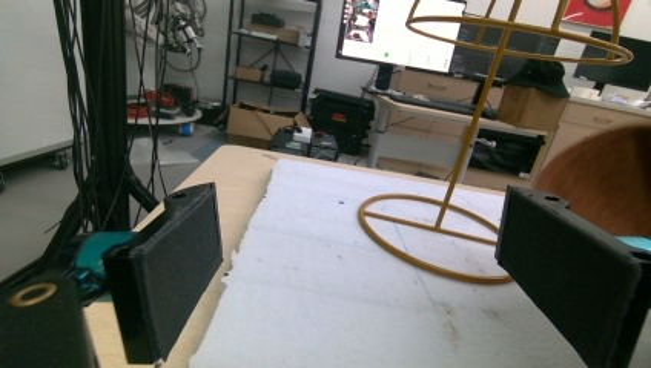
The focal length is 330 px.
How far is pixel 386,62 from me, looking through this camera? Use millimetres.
It's 1752 millimetres away.
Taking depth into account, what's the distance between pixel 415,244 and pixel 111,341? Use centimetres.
24.0 centimetres
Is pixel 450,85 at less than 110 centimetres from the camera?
No
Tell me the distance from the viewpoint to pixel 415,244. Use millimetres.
The camera is 309 millimetres from pixel 415,244.
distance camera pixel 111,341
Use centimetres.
The depth is 17.1 centimetres.
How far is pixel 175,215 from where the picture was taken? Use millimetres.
Somewhere near 75 millimetres.
